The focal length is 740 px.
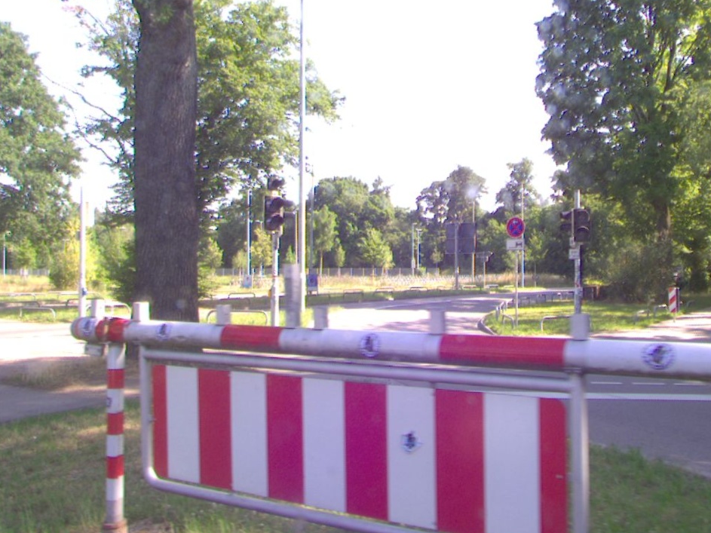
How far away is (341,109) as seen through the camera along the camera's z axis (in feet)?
107

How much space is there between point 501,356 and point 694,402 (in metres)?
5.89

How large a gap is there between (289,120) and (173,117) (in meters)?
21.5

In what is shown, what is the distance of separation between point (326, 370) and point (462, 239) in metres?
42.6

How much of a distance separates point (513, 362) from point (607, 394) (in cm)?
405

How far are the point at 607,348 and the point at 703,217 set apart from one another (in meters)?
30.9

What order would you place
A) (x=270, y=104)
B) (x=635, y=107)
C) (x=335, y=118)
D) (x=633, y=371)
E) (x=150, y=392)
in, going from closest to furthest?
(x=150, y=392), (x=633, y=371), (x=270, y=104), (x=335, y=118), (x=635, y=107)

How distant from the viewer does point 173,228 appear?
1059cm

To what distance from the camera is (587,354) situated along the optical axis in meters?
15.5

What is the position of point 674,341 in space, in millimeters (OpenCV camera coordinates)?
(7797, 1768, 17566)

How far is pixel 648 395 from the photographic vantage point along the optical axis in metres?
9.91

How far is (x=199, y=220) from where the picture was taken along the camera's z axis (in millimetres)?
11045

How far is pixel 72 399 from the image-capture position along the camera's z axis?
8602 millimetres

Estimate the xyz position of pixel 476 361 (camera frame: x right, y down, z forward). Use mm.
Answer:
(2297, 1718, 13800)

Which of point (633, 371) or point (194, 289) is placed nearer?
point (194, 289)

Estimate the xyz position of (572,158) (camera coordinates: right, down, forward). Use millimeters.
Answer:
(11767, -5599, 39076)

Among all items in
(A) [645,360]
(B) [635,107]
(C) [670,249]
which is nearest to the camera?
(A) [645,360]

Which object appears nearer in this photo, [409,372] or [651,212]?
[409,372]

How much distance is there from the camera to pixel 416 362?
13298 mm

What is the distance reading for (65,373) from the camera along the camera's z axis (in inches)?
397

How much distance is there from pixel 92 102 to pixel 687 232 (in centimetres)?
3131

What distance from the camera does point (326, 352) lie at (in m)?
14.6

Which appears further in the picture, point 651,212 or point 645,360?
point 651,212
